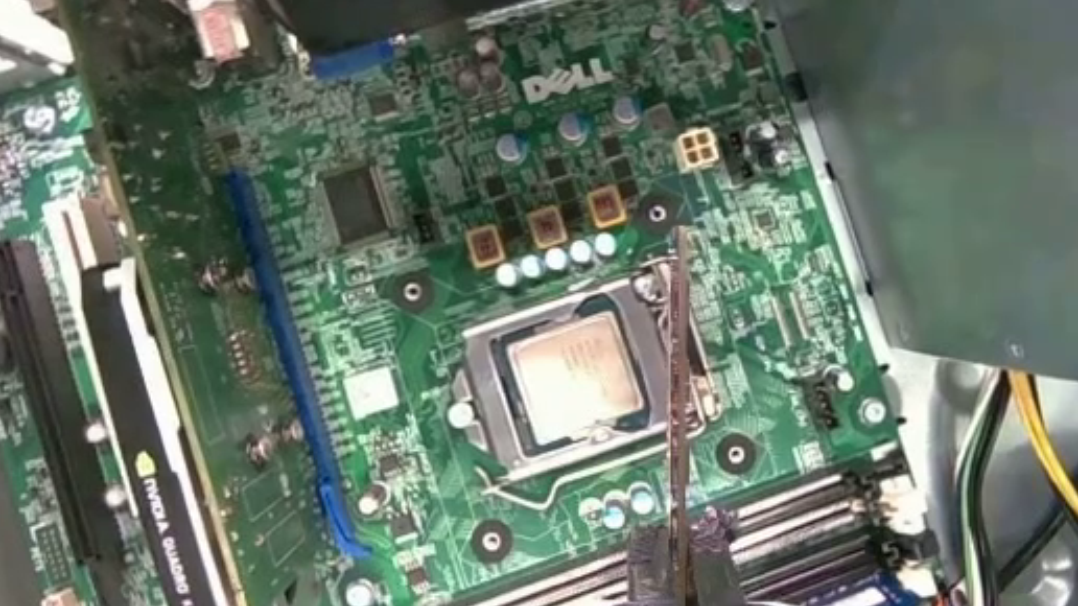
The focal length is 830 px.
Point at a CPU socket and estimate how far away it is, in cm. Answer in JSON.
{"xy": [563, 377], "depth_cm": 23.5}
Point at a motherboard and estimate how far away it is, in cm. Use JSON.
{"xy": [331, 308], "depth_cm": 23.7}
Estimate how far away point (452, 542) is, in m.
0.236
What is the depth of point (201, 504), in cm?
16.4
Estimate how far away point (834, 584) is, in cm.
23.5
